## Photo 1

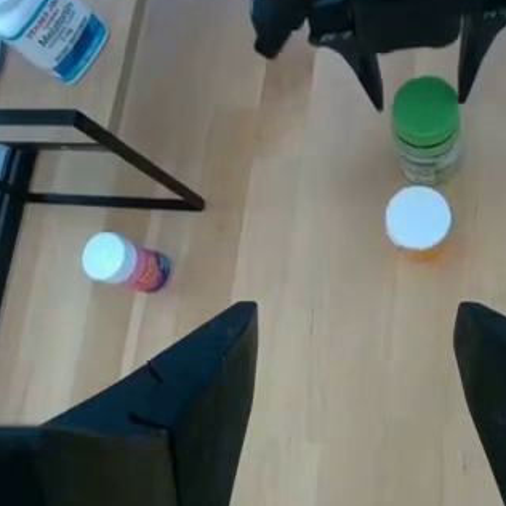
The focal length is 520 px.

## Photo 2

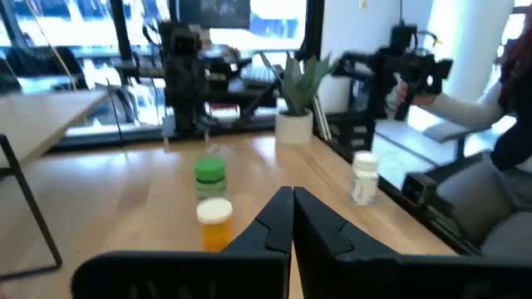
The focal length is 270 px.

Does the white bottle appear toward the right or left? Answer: right
